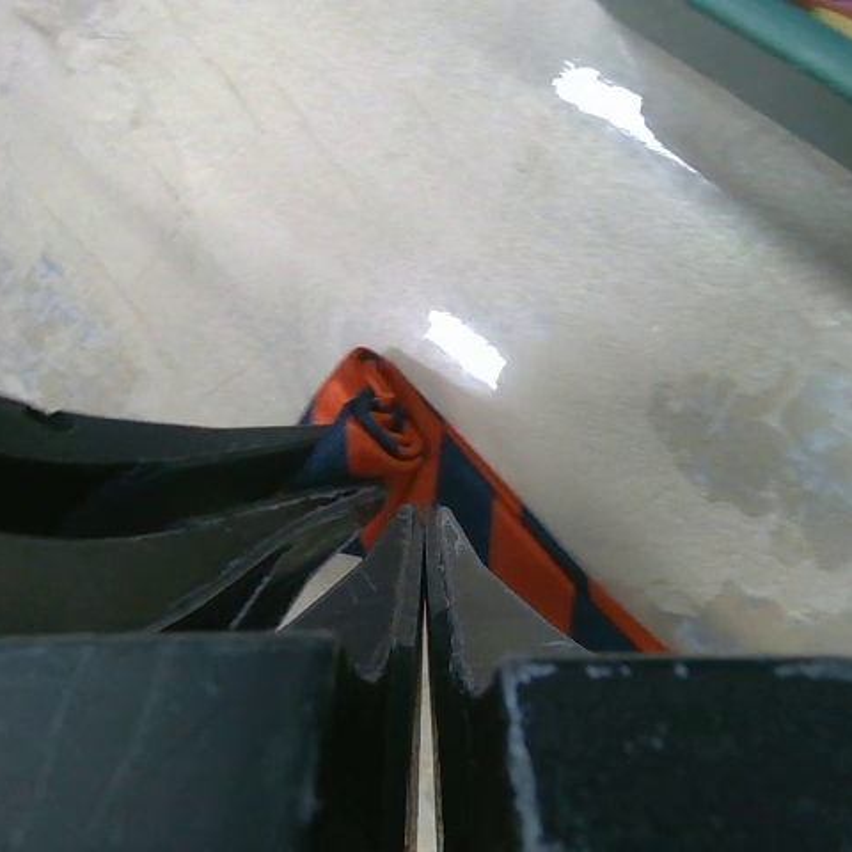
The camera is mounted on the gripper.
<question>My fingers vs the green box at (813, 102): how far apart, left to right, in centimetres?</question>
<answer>8 cm right</answer>
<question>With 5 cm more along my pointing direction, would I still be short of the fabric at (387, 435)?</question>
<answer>nope</answer>
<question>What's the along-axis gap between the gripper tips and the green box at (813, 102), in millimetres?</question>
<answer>roughly 65 mm</answer>
